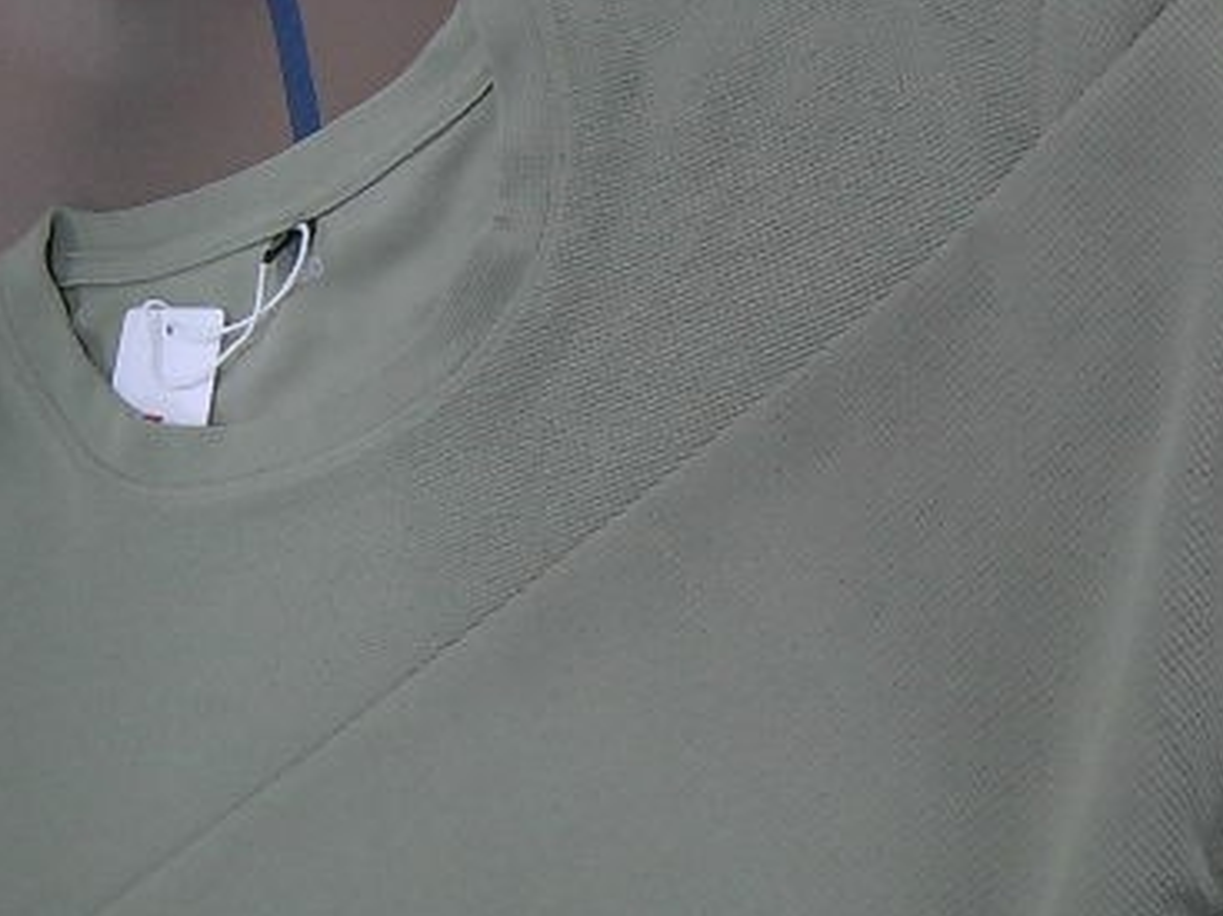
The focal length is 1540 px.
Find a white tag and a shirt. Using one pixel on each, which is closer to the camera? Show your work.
White tag: pixel (161, 374), depth ≈ 46.2 cm
Shirt: pixel (671, 794), depth ≈ 38.0 cm
Depths: 38.0 < 46.2
Closer to the camera: shirt
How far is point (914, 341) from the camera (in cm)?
37.4
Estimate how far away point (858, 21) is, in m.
0.39
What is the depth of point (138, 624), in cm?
45.0
